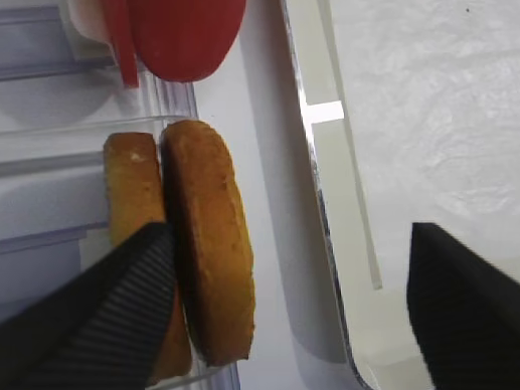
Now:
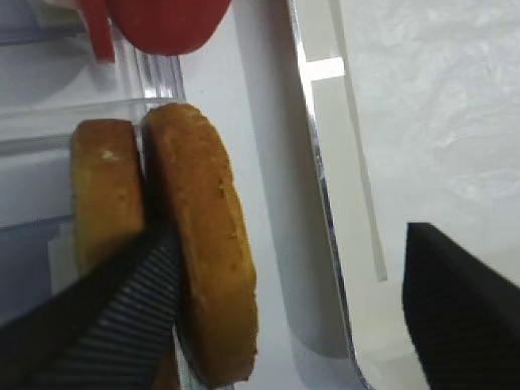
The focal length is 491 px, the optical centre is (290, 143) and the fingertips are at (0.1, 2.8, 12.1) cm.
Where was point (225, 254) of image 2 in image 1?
[227, 236]
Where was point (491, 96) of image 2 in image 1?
[476, 120]
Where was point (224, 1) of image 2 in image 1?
[231, 34]
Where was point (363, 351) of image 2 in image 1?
[359, 353]
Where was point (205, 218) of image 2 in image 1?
[211, 205]
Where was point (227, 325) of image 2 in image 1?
[229, 298]
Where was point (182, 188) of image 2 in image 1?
[193, 182]
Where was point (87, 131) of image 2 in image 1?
[117, 138]
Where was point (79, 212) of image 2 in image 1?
[112, 201]
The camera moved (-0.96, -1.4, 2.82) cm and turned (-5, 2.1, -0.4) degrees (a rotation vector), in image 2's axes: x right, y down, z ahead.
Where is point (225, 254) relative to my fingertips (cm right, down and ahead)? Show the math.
Same point in image 1: (227, 236)
Lens distortion: small
Without the rotation = (227, 236) rotated by (5, -2.1, 0.4) degrees = (209, 192)
Shift in y = 192 - 254 = -62 px
Pixels from centre = 192 - 143 = 49 px
Depth = (focal length * move down - pixels from centre * move ahead) / shift = (491 * (-1.4) - 49 * 2.82) / (-62) = (-687.4 - 138.18) / (-62) = -825.58 / (-62) = 13.3 cm
Right of the camera = (x - centre x) * depth / focal length = (225 - 290) * 13.3 / 491 = -1.8 cm
Down from the camera = (y - centre y) * depth / focal length = (254 - 143) * 13.3 / 491 = 3.0 cm
Offset = (right, down, depth) - fingertips = (-1.8, 3.0, 13.3) - (0.1, 2.8, 12.1) = (-1.9, 0.2, 1.2) cm
Would closing now pinch that exact spot? maybe
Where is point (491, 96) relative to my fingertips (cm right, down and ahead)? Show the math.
Same point in image 1: (476, 120)
Lens distortion: small
Without the rotation = (476, 120) rotated by (5, -2.1, 0.4) degrees = (457, 79)
Shift in x = 457 - 491 = -34 px
Pixels from centre = 457 - 290 = 167 px
Depth = (focal length * move right - pixels from centre * move ahead) / shift = (491 * (-0.96) - 167 * 2.82) / (-34) = (-471.36 - 470.94) / (-34) = -942.3 / (-34) = 27.7 cm
Right of the camera = (x - centre x) * depth / focal length = (491 - 290) * 27.7 / 491 = 11.3 cm
Down from the camera = (y - centre y) * depth / focal length = (96 - 143) * 27.7 / 491 = -2.7 cm
Offset = (right, down, depth) - fingertips = (11.3, -2.7, 27.7) - (0.1, 2.8, 12.1) = (11.2, -5.5, 15.6) cm
Would closing now pinch that exact spot? no
